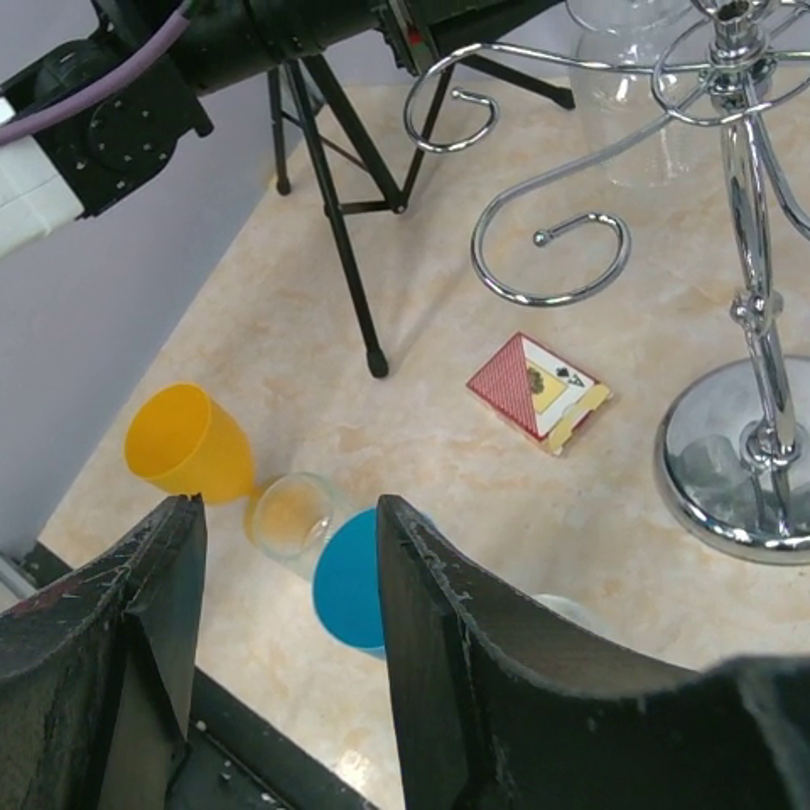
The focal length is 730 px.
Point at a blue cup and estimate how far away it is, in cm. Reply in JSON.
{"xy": [346, 574], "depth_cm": 42.1}
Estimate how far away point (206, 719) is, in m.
0.610
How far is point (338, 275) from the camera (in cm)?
79.7
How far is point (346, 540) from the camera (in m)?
0.428
